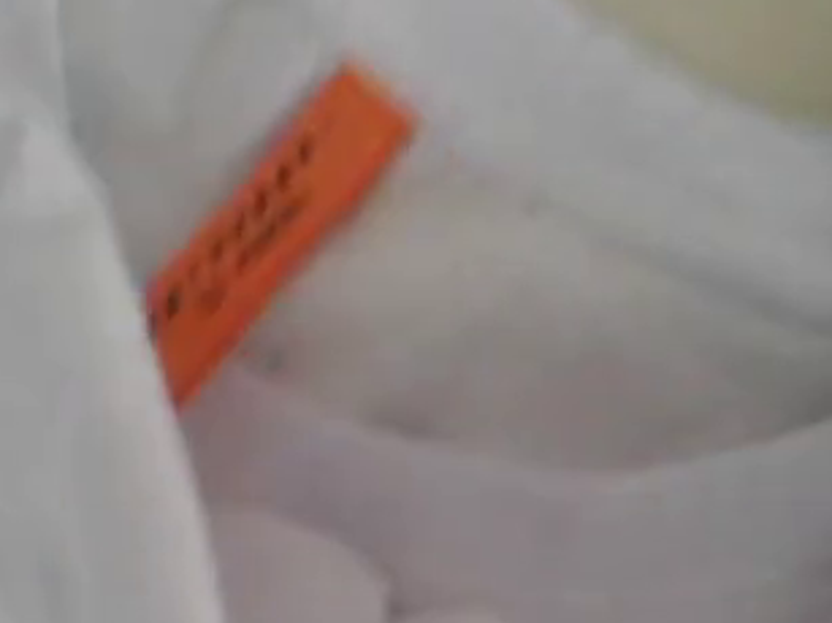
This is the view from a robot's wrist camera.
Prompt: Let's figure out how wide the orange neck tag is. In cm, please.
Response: 1.5 cm

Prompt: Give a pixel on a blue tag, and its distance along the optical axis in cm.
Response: This image doesn't seem to have a blue tag in it.

